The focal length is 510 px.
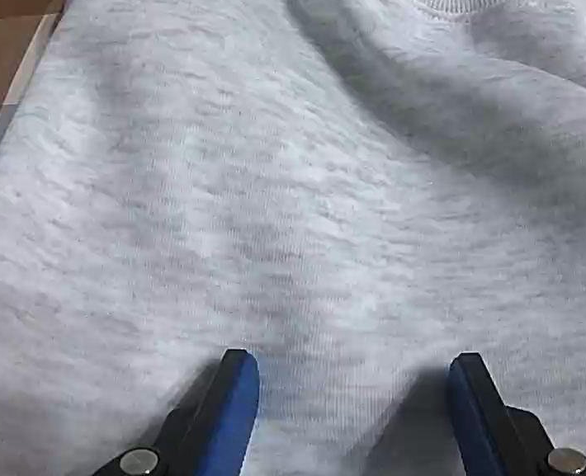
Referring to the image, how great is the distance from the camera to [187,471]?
8.0 centimetres

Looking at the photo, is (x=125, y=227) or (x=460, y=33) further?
(x=460, y=33)

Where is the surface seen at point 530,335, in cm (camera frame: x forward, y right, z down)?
(12.5, 6.3, 2.6)

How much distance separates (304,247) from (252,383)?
0.038 meters

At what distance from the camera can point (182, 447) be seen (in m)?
0.087

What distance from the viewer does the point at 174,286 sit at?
12.4 centimetres

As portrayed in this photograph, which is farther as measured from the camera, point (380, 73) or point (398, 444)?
point (380, 73)

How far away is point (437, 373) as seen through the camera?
0.396 feet

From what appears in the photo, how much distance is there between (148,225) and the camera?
128mm

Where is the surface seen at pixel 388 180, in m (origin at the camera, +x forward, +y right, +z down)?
(0.152, 0.029, -0.017)

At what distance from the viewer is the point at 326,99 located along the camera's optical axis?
16.2 centimetres

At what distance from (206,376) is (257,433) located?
0.058 feet

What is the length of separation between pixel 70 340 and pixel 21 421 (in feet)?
0.077

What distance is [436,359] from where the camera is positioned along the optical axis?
0.404 ft

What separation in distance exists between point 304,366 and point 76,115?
0.092 meters

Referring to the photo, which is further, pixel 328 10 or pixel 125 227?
pixel 328 10

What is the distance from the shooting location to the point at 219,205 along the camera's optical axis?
0.433 feet

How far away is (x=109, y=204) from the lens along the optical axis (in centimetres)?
12.8

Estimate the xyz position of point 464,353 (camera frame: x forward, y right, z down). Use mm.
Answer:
(114, 40, 27)

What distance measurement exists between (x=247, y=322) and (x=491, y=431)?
6.3 centimetres

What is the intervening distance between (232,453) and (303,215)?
0.066 metres
